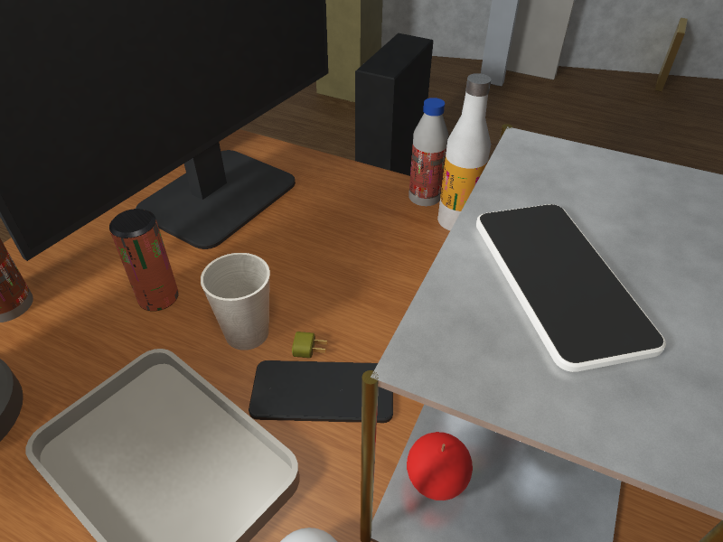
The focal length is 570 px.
Quick one: depth of the phone at (568,289)? ~16.0 inches.
Taking the can at (145,258) as the reference, how far behind it is pixel (286,189) in depth? ~9.8 inches.
I'm trying to figure out if the cup at (240,313) or the bottle at (428,154) is closer to the camera. Which? The cup.
